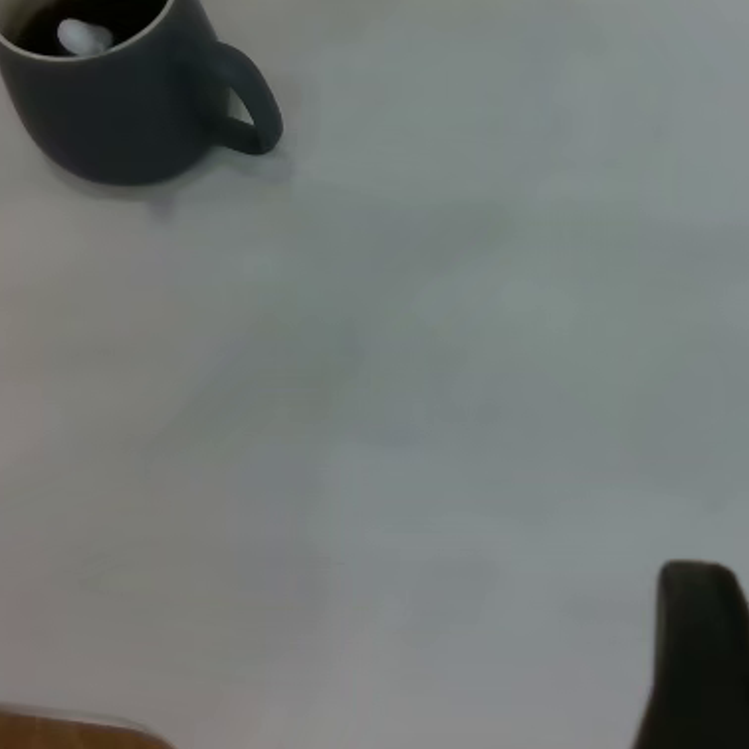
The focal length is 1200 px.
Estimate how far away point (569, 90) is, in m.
0.597
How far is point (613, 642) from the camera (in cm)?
46.1
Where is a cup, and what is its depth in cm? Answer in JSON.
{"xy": [106, 98], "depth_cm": 51.2}
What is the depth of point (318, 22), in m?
0.617
